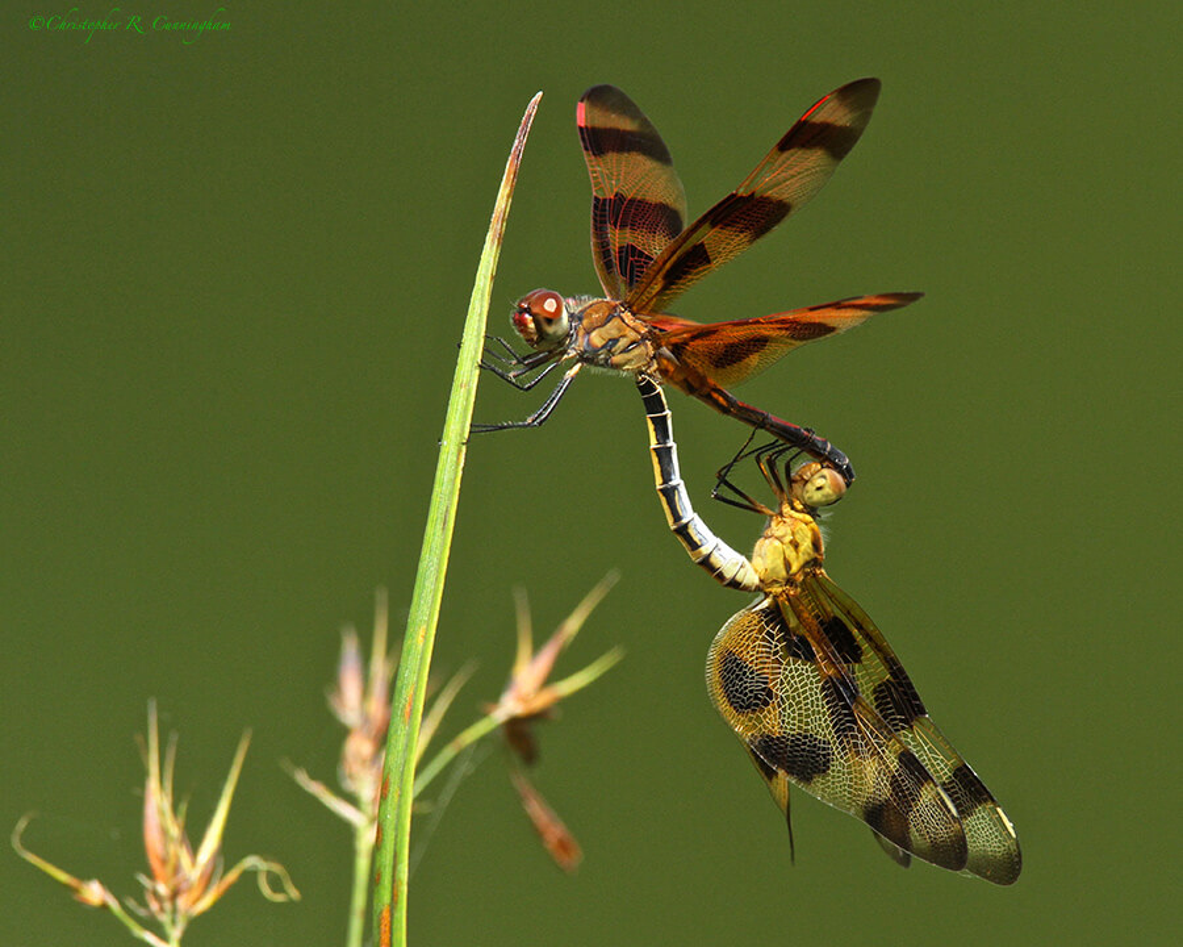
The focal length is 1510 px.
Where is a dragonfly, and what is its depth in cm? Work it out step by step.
Location: (828, 676)
Edges: (639, 384), (994, 881)
Apparent size = √((994 - 639)² + (881 - 384)²) = 611 px
Physical size ≈ 5.4 cm
Depth = focal length · physical size / apparent size = 1510 · 5.4 / 611 = 13.3 cm
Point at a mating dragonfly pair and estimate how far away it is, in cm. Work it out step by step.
Location: (802, 618)
Edges: (605, 86), (907, 862)
Apparent size = √((907 - 605)² + (862 - 86)²) = 833 px
Physical size ≈ 7.3 cm
Depth = focal length · physical size / apparent size = 1510 · 7.3 / 833 = 13.2 cm
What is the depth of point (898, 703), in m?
0.135
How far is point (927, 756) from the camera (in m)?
0.134
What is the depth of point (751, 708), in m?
0.134
